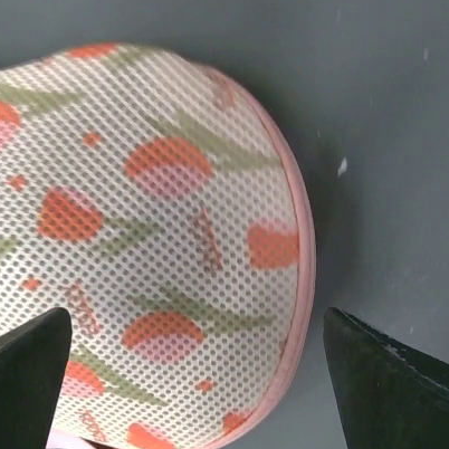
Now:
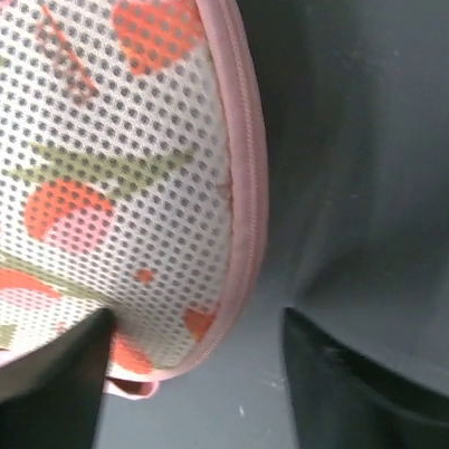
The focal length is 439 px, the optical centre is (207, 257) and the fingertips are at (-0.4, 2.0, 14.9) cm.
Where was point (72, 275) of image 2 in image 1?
[135, 377]
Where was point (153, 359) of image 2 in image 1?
[179, 444]
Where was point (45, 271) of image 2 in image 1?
[111, 371]
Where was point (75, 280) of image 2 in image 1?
[134, 382]
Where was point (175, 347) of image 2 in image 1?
[204, 437]
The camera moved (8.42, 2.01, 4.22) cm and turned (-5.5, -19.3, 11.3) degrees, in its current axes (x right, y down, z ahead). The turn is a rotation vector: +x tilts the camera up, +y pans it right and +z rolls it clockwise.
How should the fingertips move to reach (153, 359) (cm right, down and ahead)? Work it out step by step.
In image 1: (179, 444)
Lens distortion: small
Corrected for the turn = (179, 444) rotated by (5.5, 19.3, -11.3) degrees = (362, 391)
Disparity in x = 362 - 153 = 209 px
Pixels from centre = 362 - 207 = 155 px
Depth = (focal length × move right - pixels from centre × move ahead) / disparity = (439 × 8.42 - 155 × 4.22) / 209 = (3696.38 - 654.1) / 209 = 3042.28 / 209 = 14.6 cm
Right of the camera = (x - centre x) × depth / focal length = (153 - 207) × 14.6 / 439 = -1.8 cm
Down from the camera = (y - centre y) × depth / focal length = (359 - 257) × 14.6 / 439 = 3.4 cm
Offset = (right, down, depth) - fingertips = (-1.8, 3.4, 14.6) - (-0.4, 2.0, 14.9) = (-1.4, 1.4, -0.3) cm
If I closed now, would that point be between the fingertips? yes
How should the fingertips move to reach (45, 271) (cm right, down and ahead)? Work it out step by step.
In image 1: (111, 371)
Lens distortion: small
Corrected for the turn = (111, 371) rotated by (5.5, 19.3, -11.3) degrees = (280, 328)
Disparity in x = 280 - 45 = 235 px
Pixels from centre = 280 - 207 = 73 px
Depth = (focal length × move right - pixels from centre × move ahead) / disparity = (439 × 8.42 - 73 × 4.22) / 235 = (3696.38 - 308.06) / 235 = 3388.32 / 235 = 14.4 cm
Right of the camera = (x - centre x) × depth / focal length = (45 - 207) × 14.4 / 439 = -5.3 cm
Down from the camera = (y - centre y) × depth / focal length = (271 - 257) × 14.4 / 439 = 0.5 cm
Offset = (right, down, depth) - fingertips = (-5.3, 0.5, 14.4) - (-0.4, 2.0, 14.9) = (-4.9, -1.5, -0.5) cm
If I closed now, would that point be between the fingertips? no
